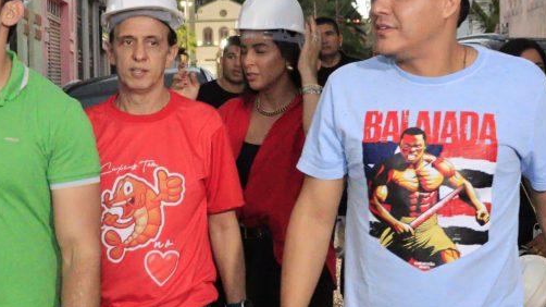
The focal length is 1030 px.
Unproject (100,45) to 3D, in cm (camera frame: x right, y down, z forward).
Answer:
(-570, -359, 3374)

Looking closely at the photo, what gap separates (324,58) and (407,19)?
166 inches

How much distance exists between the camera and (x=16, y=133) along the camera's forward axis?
2.72m

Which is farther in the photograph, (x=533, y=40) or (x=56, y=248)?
(x=533, y=40)

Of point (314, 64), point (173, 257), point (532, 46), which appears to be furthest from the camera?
point (532, 46)

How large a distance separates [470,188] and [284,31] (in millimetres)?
1614

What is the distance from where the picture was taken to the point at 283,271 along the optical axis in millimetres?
2849

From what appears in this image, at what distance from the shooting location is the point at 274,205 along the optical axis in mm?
3834

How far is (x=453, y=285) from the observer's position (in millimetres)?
2661

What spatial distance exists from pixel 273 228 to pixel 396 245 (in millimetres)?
1193

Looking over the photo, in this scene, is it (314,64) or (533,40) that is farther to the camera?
(533,40)

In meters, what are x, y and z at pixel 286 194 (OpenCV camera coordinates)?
(0.05, 0.15, 3.83)

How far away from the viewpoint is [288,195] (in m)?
3.82

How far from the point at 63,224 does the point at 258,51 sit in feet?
5.04

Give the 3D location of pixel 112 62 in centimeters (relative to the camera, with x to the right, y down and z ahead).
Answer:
(-54, -31, 345)

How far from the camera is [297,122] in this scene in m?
3.94

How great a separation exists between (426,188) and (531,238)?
2.53 metres

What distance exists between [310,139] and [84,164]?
0.62 meters

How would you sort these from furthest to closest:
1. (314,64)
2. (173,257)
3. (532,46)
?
(532,46) → (314,64) → (173,257)

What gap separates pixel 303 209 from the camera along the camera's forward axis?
2859 millimetres

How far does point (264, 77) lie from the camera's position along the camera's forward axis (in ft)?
13.4

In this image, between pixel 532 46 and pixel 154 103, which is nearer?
pixel 154 103

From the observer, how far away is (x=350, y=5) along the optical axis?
73.3m
